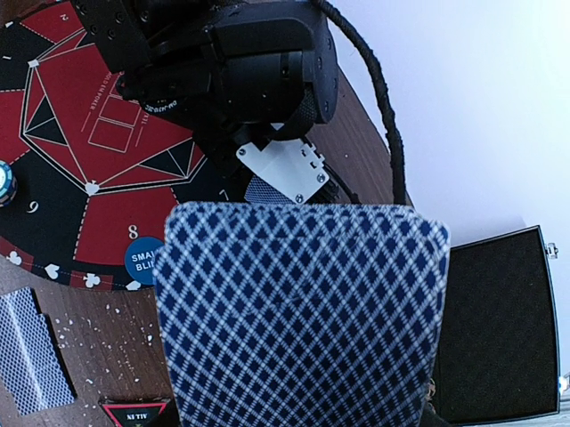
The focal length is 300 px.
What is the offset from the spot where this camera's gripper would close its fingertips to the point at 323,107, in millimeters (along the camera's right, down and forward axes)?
(17, -110, 62)

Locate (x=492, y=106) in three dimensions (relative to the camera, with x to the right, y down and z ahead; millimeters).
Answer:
(353, -182, 423)

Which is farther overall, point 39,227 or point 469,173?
point 469,173

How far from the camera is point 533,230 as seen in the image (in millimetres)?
362

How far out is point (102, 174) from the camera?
0.274m

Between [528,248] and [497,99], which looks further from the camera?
[497,99]

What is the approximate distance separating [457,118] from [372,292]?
54.5cm

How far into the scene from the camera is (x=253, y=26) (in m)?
0.128

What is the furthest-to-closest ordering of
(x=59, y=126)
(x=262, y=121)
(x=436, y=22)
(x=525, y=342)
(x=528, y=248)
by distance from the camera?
(x=436, y=22) → (x=528, y=248) → (x=525, y=342) → (x=59, y=126) → (x=262, y=121)

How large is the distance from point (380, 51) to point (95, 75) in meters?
0.529

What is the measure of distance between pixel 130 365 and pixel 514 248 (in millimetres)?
527

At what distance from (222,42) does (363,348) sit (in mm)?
151

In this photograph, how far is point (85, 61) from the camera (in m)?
0.296

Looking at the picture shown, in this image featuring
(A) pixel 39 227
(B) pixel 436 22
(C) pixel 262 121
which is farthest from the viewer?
(B) pixel 436 22

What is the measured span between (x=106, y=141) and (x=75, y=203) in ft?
0.260

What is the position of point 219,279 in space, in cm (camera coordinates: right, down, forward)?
(-1.3, 1.3, 5.5)

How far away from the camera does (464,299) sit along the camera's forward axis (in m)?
0.411

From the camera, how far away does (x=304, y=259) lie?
0.187 ft

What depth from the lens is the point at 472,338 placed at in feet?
1.256

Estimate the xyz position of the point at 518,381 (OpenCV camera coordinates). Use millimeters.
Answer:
(345, 256, 311)

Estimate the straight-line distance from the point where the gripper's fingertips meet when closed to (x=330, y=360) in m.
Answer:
0.043

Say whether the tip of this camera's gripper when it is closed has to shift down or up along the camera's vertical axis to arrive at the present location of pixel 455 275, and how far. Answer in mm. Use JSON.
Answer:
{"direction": "down", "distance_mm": 50}

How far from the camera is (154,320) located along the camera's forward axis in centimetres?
25.9

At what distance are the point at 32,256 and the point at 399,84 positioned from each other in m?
0.642

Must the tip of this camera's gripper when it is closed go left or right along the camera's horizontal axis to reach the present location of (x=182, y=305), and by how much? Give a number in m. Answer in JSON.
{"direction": "left", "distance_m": 0.022}

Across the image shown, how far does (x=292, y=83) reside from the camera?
5.56 inches

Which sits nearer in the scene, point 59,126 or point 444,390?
point 59,126
